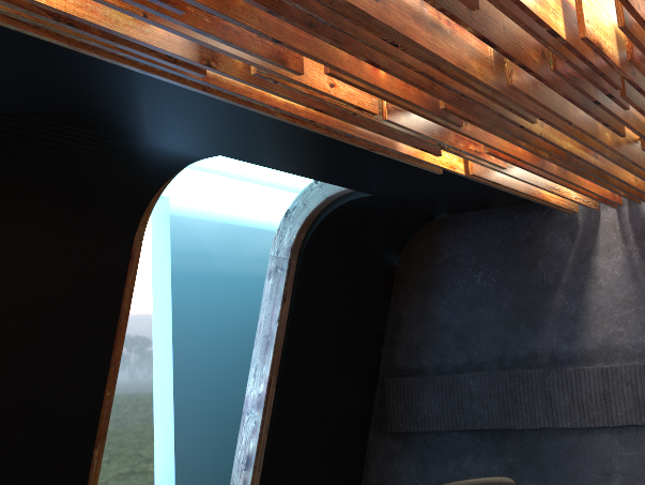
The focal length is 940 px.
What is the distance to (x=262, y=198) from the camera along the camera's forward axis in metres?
8.78

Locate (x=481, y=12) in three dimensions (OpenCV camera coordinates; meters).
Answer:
(0.54, -0.78, 3.12)

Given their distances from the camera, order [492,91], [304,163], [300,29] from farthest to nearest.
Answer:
[304,163] → [492,91] → [300,29]

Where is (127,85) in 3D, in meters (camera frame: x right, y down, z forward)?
(-0.80, -0.65, 3.83)

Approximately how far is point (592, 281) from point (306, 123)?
393cm

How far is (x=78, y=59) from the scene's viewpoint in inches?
137

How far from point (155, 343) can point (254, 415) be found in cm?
115

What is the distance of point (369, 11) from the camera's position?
2.85 metres

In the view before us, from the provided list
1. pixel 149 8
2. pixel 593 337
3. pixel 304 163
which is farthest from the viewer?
pixel 593 337

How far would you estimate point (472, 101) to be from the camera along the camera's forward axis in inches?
156

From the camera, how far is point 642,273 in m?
7.16

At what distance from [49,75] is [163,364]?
419cm

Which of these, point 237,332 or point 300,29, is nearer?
point 300,29

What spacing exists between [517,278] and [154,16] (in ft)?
17.6

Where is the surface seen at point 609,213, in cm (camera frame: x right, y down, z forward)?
(225, -23, 732)

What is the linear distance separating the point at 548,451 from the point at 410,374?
4.31ft

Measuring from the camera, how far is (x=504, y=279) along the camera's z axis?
7.74 m

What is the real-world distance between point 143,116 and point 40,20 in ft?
4.91

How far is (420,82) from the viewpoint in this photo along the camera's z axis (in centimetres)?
365

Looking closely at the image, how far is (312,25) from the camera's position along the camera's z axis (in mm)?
2976

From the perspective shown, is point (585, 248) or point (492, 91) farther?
point (585, 248)

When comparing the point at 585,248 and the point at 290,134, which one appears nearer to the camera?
the point at 290,134

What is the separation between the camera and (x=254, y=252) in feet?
28.1
